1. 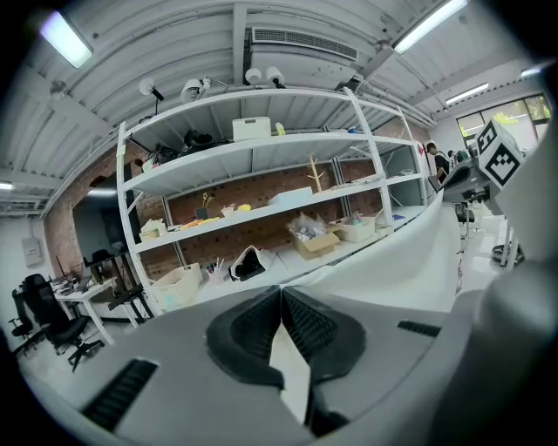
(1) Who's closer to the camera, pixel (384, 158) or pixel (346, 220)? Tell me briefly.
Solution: Pixel (346, 220), by the look of it.
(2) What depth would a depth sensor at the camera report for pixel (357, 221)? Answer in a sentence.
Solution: The camera is 105.7 centimetres from pixel (357, 221).
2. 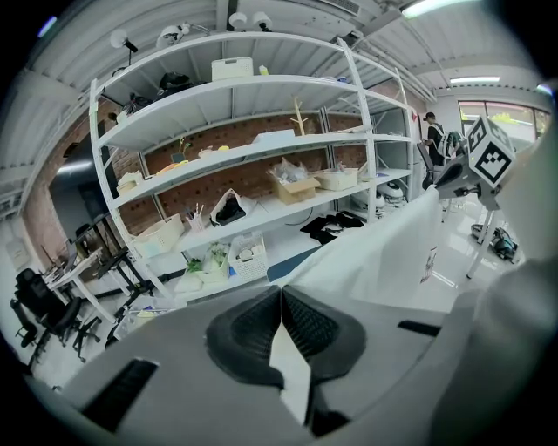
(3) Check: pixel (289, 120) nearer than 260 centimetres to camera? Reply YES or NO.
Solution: YES.
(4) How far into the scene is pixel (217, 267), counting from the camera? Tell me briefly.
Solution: Around 92.8 centimetres.
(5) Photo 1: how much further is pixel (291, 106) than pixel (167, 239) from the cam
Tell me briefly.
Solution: by 29.3 centimetres
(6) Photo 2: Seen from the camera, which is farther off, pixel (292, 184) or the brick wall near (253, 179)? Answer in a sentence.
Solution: The brick wall near (253, 179) is further away.
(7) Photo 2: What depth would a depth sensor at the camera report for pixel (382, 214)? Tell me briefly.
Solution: Approximately 120.0 centimetres.
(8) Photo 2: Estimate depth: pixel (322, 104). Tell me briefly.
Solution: Somewhere near 103.1 centimetres.
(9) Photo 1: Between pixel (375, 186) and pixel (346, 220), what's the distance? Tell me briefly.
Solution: About 41.3 centimetres, straight-line.
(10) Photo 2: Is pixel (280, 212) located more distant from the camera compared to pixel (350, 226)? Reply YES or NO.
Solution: NO.
